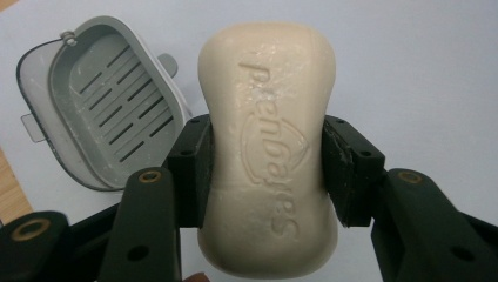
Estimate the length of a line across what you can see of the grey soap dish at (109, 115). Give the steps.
Real size ~ 9.5 cm
Edge pixels: (35, 140), (175, 66)
Size in the image = sqrt((175 - 35)**2 + (140 - 66)**2) = 158 px
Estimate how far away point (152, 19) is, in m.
0.233
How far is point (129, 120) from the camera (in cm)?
18.6
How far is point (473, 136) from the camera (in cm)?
21.1
